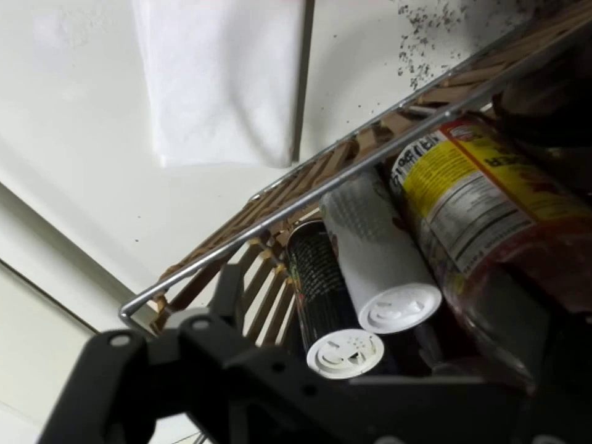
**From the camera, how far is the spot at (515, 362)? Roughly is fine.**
About 17 cm.

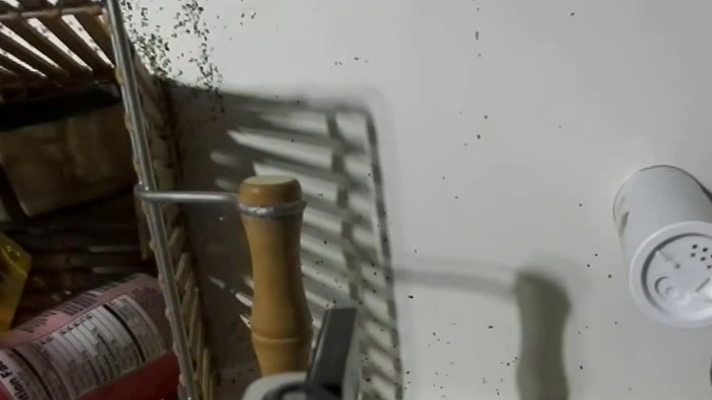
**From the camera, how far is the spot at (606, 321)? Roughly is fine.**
About 33 cm.

